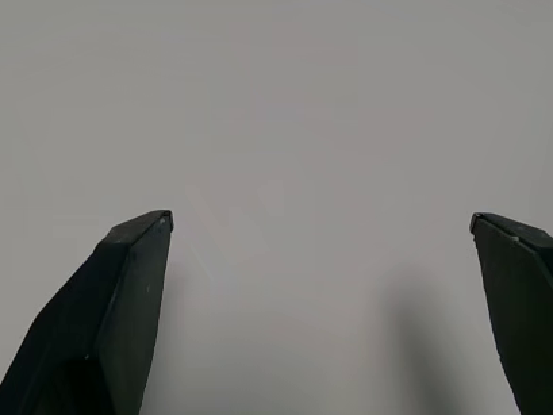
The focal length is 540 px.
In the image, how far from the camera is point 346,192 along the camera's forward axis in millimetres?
208

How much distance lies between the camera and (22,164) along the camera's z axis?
20.5 cm

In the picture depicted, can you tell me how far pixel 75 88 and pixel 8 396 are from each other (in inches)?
7.56

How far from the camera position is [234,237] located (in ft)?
0.624

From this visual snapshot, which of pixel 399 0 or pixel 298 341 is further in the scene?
pixel 399 0

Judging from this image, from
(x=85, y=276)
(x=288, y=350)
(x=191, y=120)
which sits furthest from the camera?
(x=191, y=120)

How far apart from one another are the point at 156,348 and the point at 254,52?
160 mm

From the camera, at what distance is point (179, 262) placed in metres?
0.181

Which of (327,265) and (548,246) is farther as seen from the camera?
(327,265)

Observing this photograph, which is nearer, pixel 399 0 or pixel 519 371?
pixel 519 371

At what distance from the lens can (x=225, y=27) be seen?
0.909 ft

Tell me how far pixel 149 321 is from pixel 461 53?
9.27 inches

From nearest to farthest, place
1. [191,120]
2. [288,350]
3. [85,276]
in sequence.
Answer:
[85,276] < [288,350] < [191,120]

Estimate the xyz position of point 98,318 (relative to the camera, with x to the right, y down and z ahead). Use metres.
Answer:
(-0.027, 0.017, 0.082)

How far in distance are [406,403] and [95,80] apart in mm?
187

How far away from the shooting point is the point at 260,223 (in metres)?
0.195

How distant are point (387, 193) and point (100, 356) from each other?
0.151 metres

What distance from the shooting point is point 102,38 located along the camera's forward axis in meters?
0.263

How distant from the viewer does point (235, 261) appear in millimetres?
184

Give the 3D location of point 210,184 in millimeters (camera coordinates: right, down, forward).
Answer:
(-26, -9, 205)

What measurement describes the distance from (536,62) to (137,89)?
8.10 inches

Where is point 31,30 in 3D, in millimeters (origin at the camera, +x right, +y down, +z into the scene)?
(-125, -90, 264)

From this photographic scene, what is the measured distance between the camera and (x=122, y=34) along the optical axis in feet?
0.876
